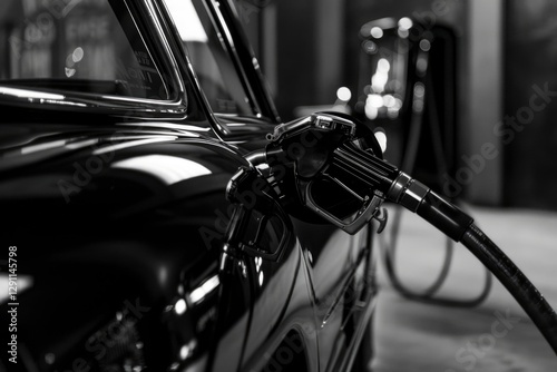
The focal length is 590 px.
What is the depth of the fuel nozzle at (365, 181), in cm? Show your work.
Edge pixels: (266, 156), (470, 217)
Actual size ≈ 23.9 cm
Size in pixels = sqrt((470 - 266)^2 + (217 - 156)^2) = 213 px
Depth = focal length * actual size / size in pixels = 590 * 23.9 / 213 = 66.2 cm
